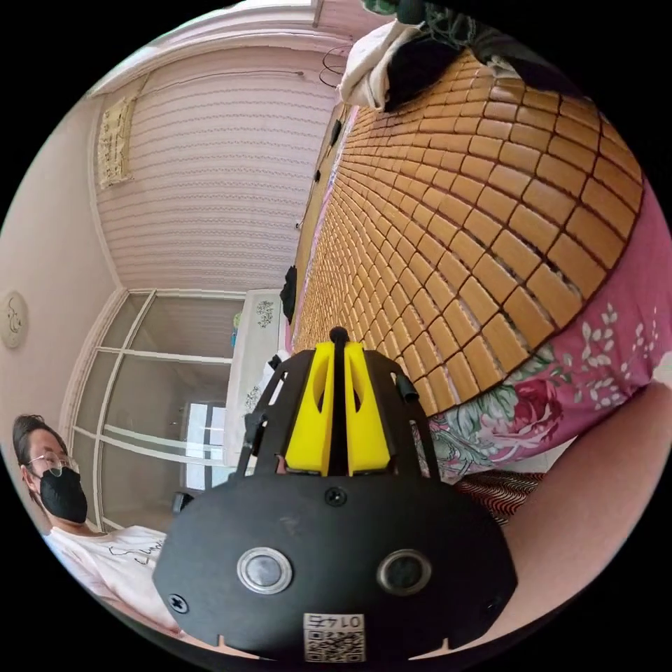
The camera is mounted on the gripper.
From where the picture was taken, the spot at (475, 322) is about 0.130 meters away.
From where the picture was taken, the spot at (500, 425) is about 0.107 meters away.
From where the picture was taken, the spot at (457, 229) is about 0.141 meters away.
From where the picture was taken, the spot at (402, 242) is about 0.221 meters away.
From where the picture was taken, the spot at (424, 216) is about 0.181 meters away.
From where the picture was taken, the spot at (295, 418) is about 0.073 meters away.
